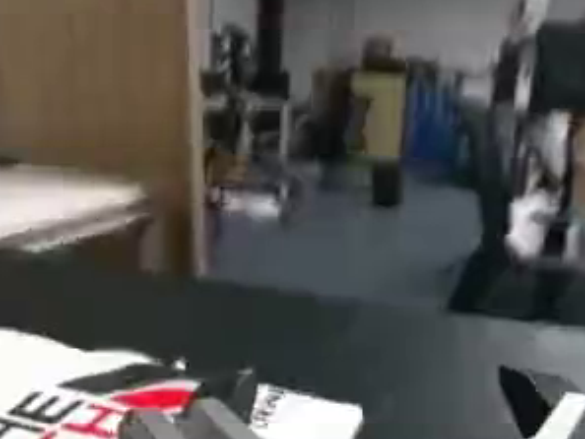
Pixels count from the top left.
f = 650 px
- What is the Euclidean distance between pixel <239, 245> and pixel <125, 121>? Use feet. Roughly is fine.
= 8
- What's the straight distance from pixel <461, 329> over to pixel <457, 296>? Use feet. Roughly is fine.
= 4
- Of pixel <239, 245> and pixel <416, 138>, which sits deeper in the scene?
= pixel <416, 138>
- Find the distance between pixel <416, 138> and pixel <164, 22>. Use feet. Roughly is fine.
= 18
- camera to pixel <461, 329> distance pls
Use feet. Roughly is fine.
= 2
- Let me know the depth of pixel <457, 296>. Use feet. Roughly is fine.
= 6
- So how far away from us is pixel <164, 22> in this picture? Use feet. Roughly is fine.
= 5
